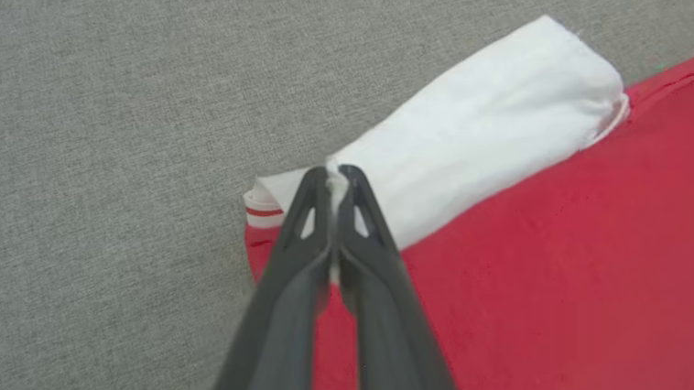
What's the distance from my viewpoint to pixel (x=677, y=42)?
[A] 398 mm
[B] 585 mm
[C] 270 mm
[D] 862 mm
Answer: [C]
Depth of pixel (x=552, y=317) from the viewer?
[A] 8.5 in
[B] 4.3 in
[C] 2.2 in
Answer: [A]
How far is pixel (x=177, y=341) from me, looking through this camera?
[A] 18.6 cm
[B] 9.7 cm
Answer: [A]
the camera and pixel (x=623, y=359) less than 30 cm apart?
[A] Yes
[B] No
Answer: [A]
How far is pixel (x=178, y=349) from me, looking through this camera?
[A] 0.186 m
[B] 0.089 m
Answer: [A]
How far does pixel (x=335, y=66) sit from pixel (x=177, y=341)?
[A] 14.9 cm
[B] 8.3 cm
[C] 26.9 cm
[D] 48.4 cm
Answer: [A]
